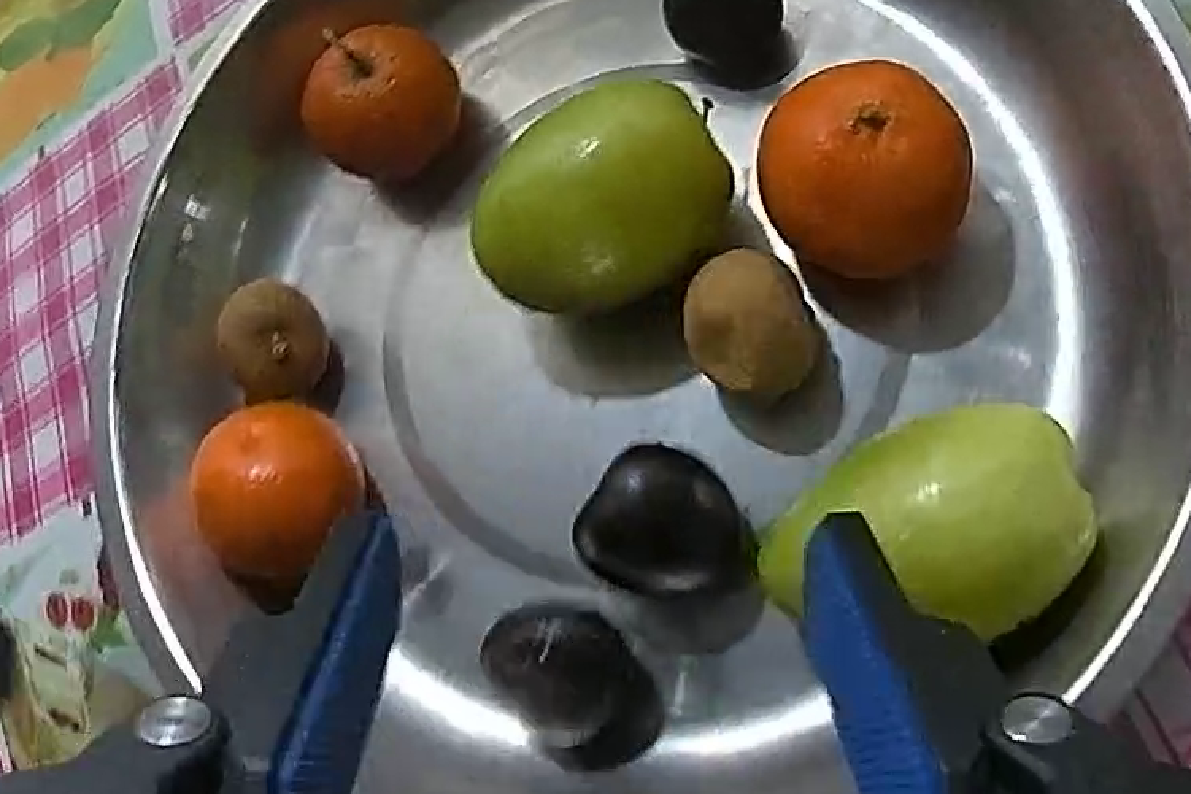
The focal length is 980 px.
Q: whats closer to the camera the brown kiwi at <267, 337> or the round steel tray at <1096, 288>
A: round steel tray
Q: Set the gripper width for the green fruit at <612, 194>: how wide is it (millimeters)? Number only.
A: 49
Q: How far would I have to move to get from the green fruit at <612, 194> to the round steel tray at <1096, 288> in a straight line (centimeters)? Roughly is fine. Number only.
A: 9
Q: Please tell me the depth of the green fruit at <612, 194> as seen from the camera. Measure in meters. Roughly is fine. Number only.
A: 0.17
